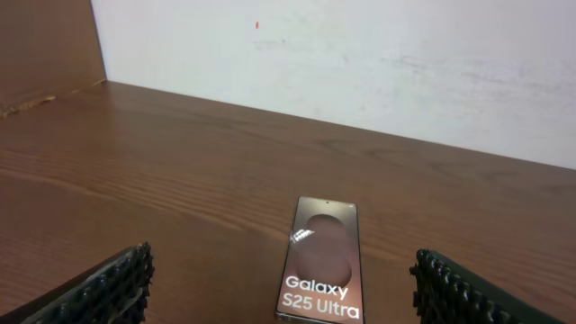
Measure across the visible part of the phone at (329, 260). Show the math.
Actual size ≈ 7.8 cm
Opposite edges: (286, 259), (360, 261)
Size in pixels = √((360 − 286)² + (261 − 259)²) = 74 px
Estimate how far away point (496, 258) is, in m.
0.338
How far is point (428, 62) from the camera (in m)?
0.530
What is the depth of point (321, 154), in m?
0.499
